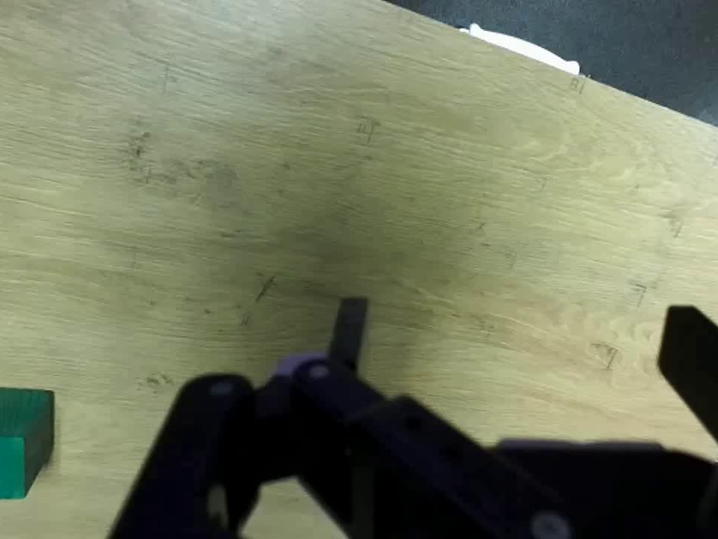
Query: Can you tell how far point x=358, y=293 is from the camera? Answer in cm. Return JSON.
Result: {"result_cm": 39.1}
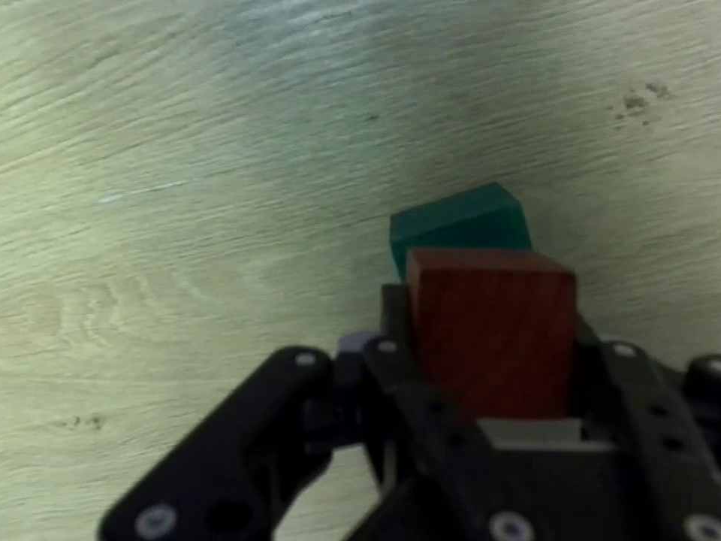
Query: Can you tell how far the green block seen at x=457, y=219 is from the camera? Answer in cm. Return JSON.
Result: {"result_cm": 19.9}
